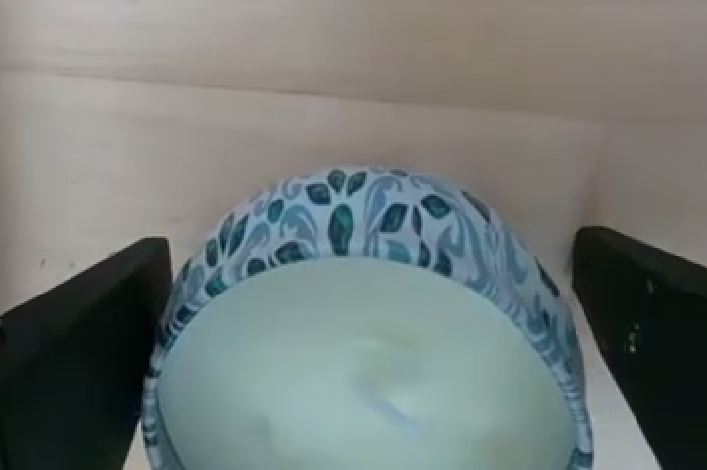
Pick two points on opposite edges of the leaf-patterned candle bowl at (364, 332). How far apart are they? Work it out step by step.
True size ~ 5.6 cm
Edge pixels: (159, 330), (574, 330)
Size in the image = 574 - 159 = 415 px
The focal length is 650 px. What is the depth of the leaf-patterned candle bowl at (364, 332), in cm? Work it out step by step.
Distance from the camera = focal length * true size / size in the image = 650 * 5.6 / 415 = 8.8 cm
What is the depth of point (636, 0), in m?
0.08
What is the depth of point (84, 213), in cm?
11.1
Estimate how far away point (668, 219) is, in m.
0.09
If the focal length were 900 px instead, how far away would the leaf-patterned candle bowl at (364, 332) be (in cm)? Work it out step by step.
Distance from the camera = focal length * true size / size in the image = 900 * 5.6 / 415 = 12.1 cm
